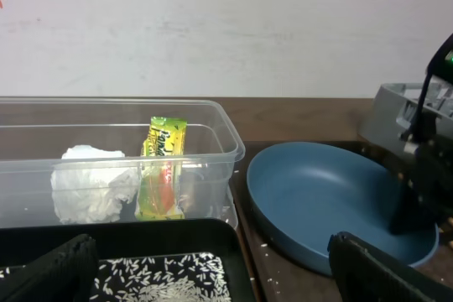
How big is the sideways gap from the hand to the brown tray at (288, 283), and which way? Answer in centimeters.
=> right by 7.3 cm
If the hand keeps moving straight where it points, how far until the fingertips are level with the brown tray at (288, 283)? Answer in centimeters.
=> 10.4 cm
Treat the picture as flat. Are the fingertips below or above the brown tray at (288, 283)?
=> above
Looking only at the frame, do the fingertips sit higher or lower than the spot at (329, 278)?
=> higher
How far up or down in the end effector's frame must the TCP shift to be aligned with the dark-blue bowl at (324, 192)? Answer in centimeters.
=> down by 13.8 cm
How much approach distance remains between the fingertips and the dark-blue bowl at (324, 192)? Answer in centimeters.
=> 23.4 cm
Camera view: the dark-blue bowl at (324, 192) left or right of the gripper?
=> right
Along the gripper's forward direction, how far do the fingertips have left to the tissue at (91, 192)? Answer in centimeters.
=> 12.9 cm
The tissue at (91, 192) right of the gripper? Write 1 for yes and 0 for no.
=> 0
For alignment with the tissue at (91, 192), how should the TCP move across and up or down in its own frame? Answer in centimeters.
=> left by 10.6 cm, down by 6.6 cm
